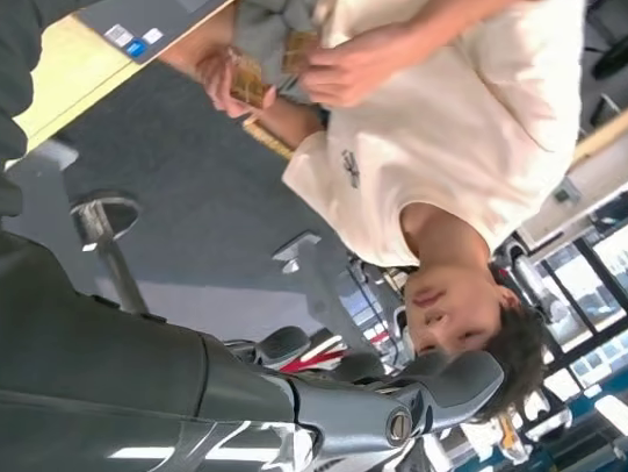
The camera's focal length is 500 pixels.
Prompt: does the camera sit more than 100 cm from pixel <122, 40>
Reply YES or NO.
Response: NO

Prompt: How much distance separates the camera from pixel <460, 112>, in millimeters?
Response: 760 mm

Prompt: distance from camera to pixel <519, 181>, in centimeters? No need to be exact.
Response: 74 cm

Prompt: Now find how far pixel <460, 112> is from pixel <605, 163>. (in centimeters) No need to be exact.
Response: 241 cm

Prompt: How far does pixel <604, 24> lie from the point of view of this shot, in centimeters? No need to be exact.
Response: 252 cm

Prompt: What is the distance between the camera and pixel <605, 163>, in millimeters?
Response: 2686 mm

